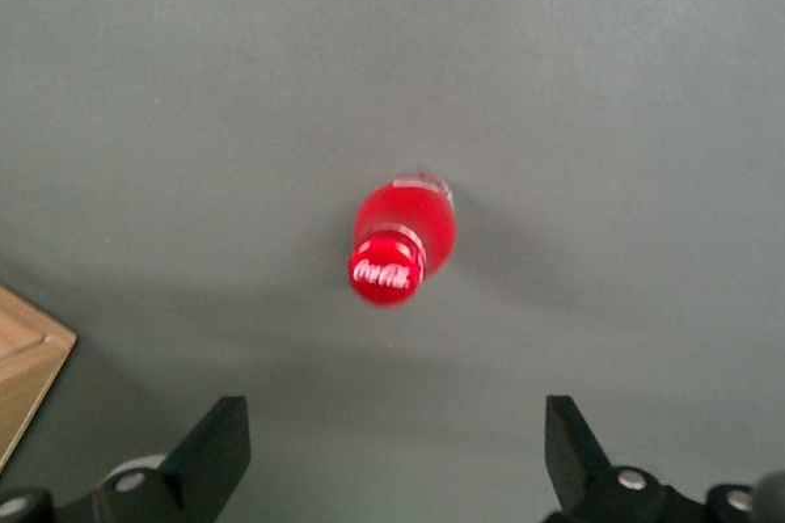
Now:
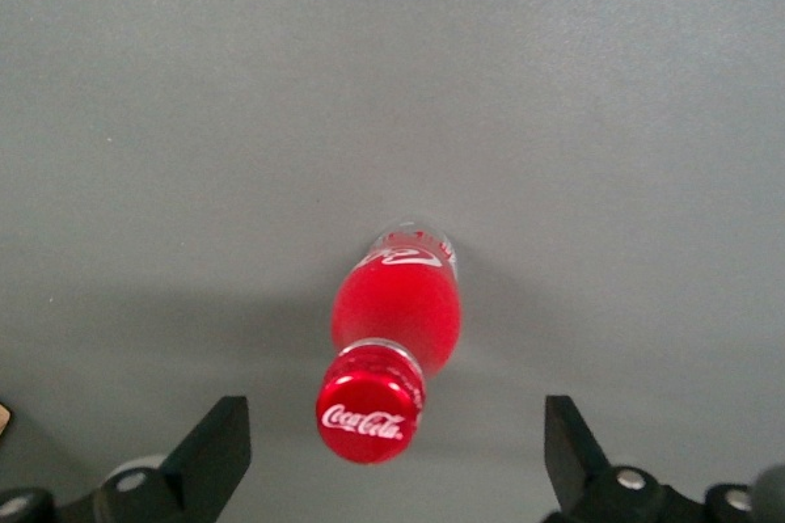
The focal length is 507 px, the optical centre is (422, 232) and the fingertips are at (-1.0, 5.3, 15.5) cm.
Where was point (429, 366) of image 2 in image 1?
[430, 252]
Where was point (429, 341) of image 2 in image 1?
[430, 236]
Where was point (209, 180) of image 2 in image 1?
[242, 134]
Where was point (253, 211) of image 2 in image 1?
[280, 161]
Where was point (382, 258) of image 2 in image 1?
[392, 184]
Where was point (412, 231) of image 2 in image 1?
[415, 172]
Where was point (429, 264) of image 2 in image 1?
[430, 189]
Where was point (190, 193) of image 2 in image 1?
[226, 146]
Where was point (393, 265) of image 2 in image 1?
[401, 187]
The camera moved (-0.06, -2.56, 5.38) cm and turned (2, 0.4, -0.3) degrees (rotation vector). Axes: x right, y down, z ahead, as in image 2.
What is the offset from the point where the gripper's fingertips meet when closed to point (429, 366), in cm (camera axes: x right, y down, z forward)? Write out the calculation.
Same point in image 1: (430, 252)
Lens distortion: small
With the camera's turn undone = (430, 252) rotated by (-2, -0.4, 0.3) degrees = (426, 270)
Disparity in y = 270 - 366 = -96 px
Pixels from centre = 270 - 232 = 38 px
Depth = (focal length × move down - pixels from centre × move ahead) / disparity = (507 × (-2.56) - 38 × 5.38) / (-96) = (-1297.92 - 204.44) / (-96) = -1502.36 / (-96) = 15.6 cm
Right of the camera = (x - centre x) × depth / focal length = (429 - 422) × 15.6 / 507 = 0.2 cm
Down from the camera = (y - centre y) × depth / focal length = (366 - 232) × 15.6 / 507 = 4.1 cm
From the fingertips = (right, down, depth) - fingertips = (0.2, 4.1, 15.6) - (-1.0, 5.3, 15.5) = (1.2, -1.2, 0.1) cm
Would the fingertips close on that exact spot? maybe
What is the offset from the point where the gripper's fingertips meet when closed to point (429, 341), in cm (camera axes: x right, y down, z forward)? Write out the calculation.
Same point in image 1: (430, 236)
Lens distortion: small
With the camera's turn undone = (430, 236) rotated by (-2, -0.4, 0.3) degrees = (426, 254)
Disparity in y = 254 - 341 = -87 px
Pixels from centre = 254 - 232 = 22 px
Depth = (focal length × move down - pixels from centre × move ahead) / disparity = (507 × (-2.56) - 22 × 5.38) / (-87) = (-1297.92 - 118.36) / (-87) = -1416.28 / (-87) = 16.3 cm
Right of the camera = (x - centre x) × depth / focal length = (429 - 422) × 16.3 / 507 = 0.2 cm
Down from the camera = (y - centre y) × depth / focal length = (341 - 232) × 16.3 / 507 = 3.5 cm
From the fingertips = (right, down, depth) - fingertips = (0.2, 3.5, 16.3) - (-1.0, 5.3, 15.5) = (1.2, -1.8, 0.8) cm
Would the fingertips close on that exact spot? maybe
